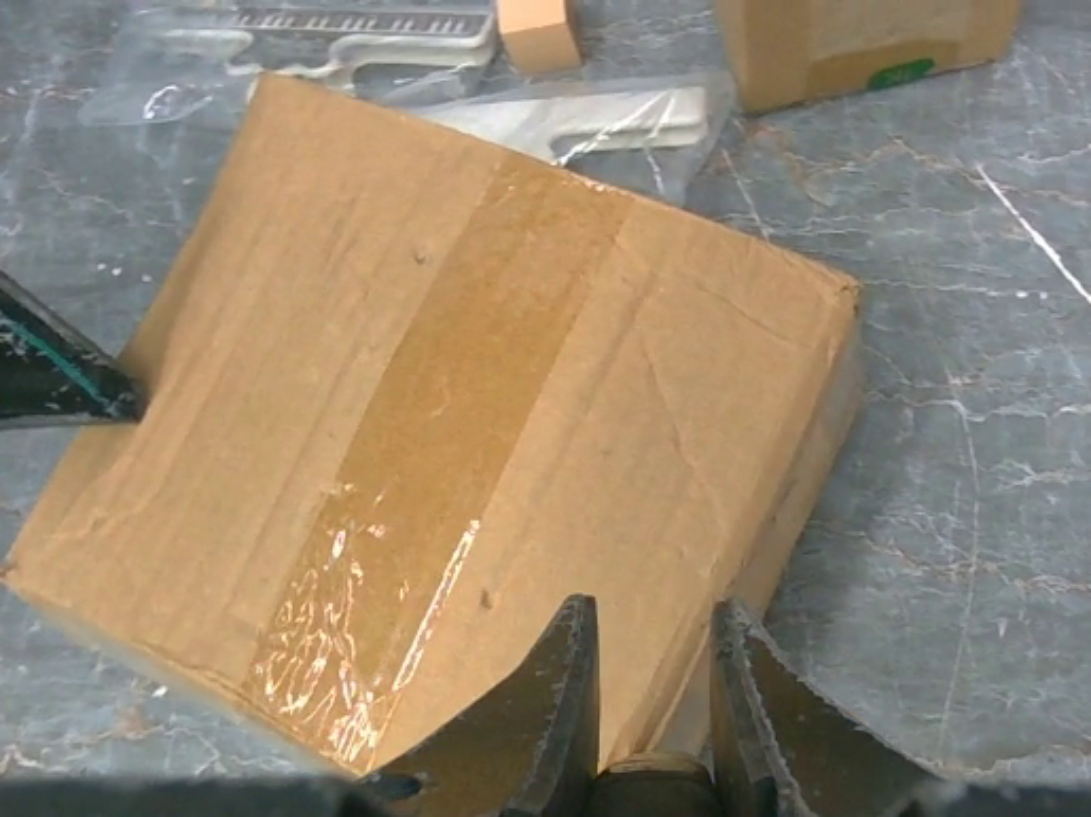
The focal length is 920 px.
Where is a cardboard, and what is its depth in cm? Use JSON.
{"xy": [490, 371], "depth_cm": 23.8}
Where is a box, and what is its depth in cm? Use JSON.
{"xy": [814, 47], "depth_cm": 29.9}
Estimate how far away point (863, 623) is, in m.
0.293
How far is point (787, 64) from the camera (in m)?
0.305
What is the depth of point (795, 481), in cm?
24.2
